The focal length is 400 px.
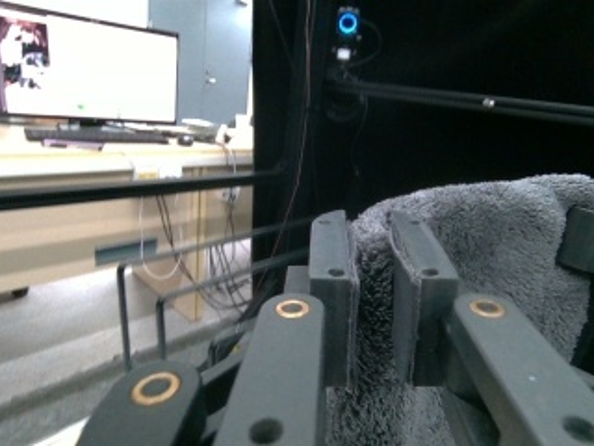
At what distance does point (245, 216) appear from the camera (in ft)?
5.841

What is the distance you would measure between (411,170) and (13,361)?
1.495 metres

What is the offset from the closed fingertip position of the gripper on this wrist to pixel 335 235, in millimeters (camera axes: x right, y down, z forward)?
(-8, -5, -17)

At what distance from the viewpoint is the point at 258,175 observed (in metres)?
1.335

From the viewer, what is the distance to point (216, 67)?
16.774 ft

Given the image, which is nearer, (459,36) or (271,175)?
(459,36)

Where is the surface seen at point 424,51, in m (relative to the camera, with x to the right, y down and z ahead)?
(0.380, -0.512, 1.173)

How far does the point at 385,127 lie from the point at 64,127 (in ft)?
3.879

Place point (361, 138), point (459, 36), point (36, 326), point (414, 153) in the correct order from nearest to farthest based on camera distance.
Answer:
point (459, 36) < point (414, 153) < point (361, 138) < point (36, 326)

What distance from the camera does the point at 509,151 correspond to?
1.039m

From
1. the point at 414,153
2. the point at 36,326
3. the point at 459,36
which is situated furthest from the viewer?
the point at 36,326

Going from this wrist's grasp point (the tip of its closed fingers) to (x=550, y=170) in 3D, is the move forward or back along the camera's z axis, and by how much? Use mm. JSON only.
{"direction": "forward", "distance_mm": 859}

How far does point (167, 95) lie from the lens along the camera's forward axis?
171.2 centimetres

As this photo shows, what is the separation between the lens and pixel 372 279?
3.76 inches

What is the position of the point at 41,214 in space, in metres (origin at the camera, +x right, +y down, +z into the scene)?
(-0.767, -0.025, 1.265)

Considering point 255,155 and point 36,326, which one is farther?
point 36,326

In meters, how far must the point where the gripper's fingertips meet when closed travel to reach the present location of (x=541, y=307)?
0.097

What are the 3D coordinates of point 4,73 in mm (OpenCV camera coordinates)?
(-961, -494, 1392)

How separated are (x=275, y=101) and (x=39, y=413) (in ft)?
3.935

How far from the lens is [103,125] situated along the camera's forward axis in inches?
64.58

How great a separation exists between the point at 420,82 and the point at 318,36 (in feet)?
1.201

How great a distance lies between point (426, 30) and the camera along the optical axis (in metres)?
1.158

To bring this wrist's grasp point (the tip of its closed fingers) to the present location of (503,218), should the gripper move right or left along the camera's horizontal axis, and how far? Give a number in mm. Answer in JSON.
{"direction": "right", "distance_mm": 59}

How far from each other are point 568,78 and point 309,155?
79.3cm

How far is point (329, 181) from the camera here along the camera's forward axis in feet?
4.846

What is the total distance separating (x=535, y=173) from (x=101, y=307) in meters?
1.739

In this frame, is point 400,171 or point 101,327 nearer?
point 400,171
